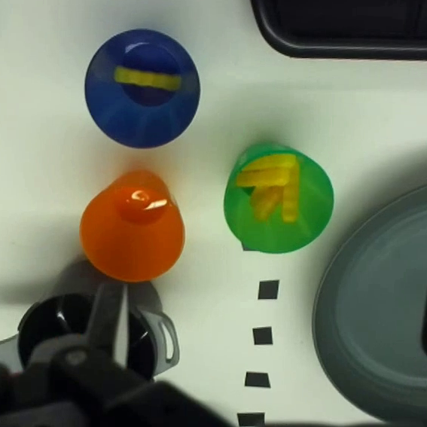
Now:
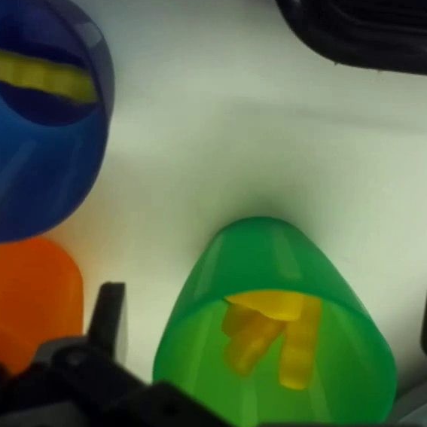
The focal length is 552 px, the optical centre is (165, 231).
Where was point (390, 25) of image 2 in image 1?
[315, 38]
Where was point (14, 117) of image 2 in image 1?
[134, 104]
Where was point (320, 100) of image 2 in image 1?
[288, 78]
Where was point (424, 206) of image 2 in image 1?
[348, 127]
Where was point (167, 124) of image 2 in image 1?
[213, 98]
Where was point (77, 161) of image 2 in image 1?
[177, 115]
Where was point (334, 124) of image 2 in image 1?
[297, 89]
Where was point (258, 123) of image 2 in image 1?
[259, 93]
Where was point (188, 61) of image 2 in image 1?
[222, 65]
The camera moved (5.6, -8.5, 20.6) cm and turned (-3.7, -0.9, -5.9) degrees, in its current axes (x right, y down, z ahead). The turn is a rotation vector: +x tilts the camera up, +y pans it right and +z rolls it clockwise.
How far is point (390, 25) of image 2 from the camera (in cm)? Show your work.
In image 1: (315, 38)
Lens distortion: small
Without the rotation = (315, 38) rotated by (3.7, 0.9, 5.9) degrees = (350, 14)
Disparity in x = 350 − 390 = -40 px
Pixels from centre = 350 − 165 = 185 px
Depth = (focal length × move right − pixels from centre × move ahead) ÷ disparity = (552 × 5.6 − 185 × 20.6) ÷ (-40) = (3091.2 − 3811) ÷ (-40) = -719.8 ÷ (-40) = 18.0 cm
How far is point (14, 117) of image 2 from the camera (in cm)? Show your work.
In image 1: (134, 104)
Lens distortion: small
Without the rotation = (134, 104) rotated by (3.7, 0.9, 5.9) degrees = (158, 64)
Disparity in x = 158 − 14 = 144 px
Pixels from centre = 158 − 165 = -7 px
Depth = (focal length × move right − pixels from centre × move ahead) ÷ disparity = (552 × 5.6 − (-7) × 20.6) ÷ 144 = (3091.2 − (-144.2)) ÷ 144 = 3235.4 ÷ 144 = 22.5 cm
